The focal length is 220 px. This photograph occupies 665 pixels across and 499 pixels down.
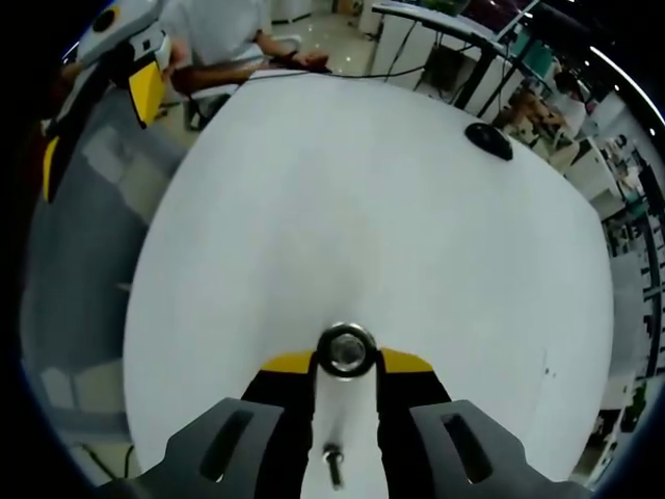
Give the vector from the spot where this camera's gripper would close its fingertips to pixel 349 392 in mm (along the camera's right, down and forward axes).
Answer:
(5, 61, 43)

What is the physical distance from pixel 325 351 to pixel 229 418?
0.263ft

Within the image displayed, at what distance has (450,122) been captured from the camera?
29.9 centimetres

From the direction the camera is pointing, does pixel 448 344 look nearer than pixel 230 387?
No

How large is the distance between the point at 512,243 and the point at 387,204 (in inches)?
7.53

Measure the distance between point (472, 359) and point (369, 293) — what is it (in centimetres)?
13.8

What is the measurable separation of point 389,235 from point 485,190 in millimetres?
178

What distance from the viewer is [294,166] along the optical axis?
23.4cm

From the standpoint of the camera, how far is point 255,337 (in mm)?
176

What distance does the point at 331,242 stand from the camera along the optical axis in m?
0.209

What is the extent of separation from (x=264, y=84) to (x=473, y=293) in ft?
1.481

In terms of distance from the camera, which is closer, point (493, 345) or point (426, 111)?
point (493, 345)

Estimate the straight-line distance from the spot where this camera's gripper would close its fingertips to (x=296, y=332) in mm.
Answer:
70

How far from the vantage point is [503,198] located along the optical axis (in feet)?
0.846

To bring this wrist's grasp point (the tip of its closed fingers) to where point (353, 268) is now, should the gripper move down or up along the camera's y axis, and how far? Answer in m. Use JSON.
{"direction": "up", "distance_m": 0.048}

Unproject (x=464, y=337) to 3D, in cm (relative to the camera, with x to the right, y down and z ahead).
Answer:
(13.1, 8.7, 19.2)

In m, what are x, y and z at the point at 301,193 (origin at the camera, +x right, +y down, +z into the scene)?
(-0.039, -0.063, 0.223)

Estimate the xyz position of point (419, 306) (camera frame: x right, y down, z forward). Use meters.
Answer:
(0.077, 0.050, 0.198)

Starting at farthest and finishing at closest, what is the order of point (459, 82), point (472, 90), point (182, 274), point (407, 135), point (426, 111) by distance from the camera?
point (459, 82)
point (472, 90)
point (426, 111)
point (407, 135)
point (182, 274)

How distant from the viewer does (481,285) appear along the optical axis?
211 mm

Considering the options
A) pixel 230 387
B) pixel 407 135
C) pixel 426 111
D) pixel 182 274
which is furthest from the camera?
pixel 426 111

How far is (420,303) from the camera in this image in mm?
199

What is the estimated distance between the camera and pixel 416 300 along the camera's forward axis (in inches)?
7.86

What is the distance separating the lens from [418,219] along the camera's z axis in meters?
0.227

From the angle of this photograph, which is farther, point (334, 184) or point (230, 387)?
point (334, 184)

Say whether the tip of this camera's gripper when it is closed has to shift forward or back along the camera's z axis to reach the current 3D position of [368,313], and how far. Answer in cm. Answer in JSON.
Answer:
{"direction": "forward", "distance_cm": 6.7}

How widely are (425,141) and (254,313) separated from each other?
306 millimetres
